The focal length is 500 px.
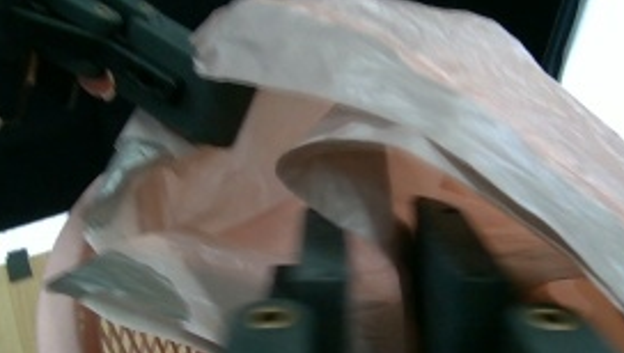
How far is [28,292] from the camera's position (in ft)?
1.648

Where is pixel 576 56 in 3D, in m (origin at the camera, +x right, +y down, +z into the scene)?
(0.945, -0.429, 1.757)

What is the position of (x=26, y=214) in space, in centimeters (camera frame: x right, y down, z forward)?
(-70.5, 9.5, 126.0)

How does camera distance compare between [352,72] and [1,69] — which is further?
[1,69]

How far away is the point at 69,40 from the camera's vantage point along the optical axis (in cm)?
15.2

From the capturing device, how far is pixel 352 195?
97mm

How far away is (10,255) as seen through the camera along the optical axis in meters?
0.544

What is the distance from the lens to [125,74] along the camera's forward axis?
0.508 feet

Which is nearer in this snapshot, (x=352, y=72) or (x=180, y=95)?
(x=352, y=72)

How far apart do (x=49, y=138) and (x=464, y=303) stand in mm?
1296

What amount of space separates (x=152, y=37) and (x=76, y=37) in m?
0.022

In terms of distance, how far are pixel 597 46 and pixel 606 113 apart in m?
0.230

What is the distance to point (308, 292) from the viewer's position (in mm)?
75

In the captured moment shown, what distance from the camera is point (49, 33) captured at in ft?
0.496

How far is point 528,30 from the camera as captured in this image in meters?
1.356

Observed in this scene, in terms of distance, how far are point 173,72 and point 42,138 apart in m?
1.190

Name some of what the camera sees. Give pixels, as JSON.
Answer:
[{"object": "bag", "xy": [494, 131]}]
